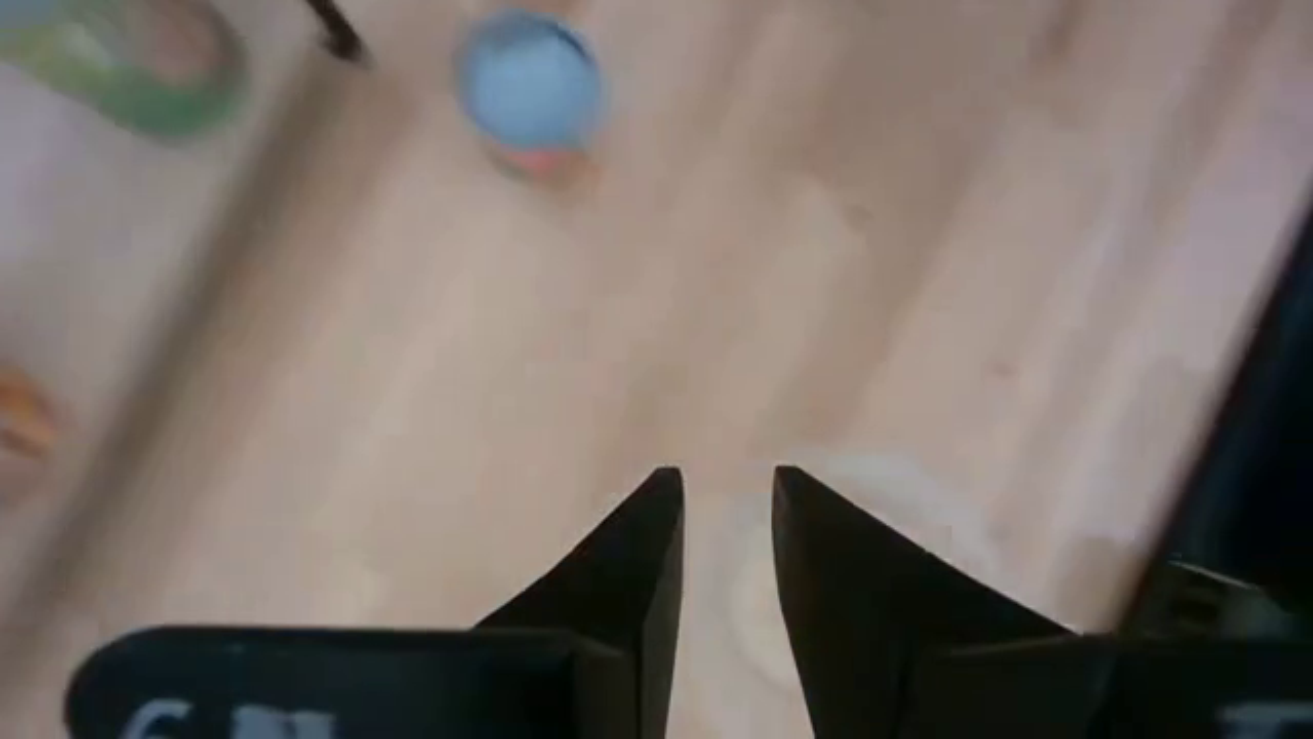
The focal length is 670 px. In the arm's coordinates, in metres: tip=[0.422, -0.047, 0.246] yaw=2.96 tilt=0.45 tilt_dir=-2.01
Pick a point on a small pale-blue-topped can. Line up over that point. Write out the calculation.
Small pale-blue-topped can: at (526, 64)
Where the gripper would land: (626, 453)
Offset right in the image ≈ -0.051 m
Offset up in the image ≈ 0.179 m
Image right, in the arm's axes = (cos(yaw), sin(yaw)) = (cos(2.96), sin(2.96)) = (-0.984, 0.181)
Image up, in the arm's axes = (-sin(yaw), cos(yaw)) = (-0.181, -0.984)
Move = offset right × image right + offset up × image up = -0.051 × (-0.984, 0.181) + 0.179 × (-0.181, -0.984) = (0.018, -0.185) m
Goal = tip + move = (0.422, -0.047) + (0.018, -0.185) = (0.440, -0.232) m
Length of the move = √(0.018² + (-0.185)²) = 0.186 m
Lined up already (within 0.02 m)? 0.186 ≥ 0.02, so no
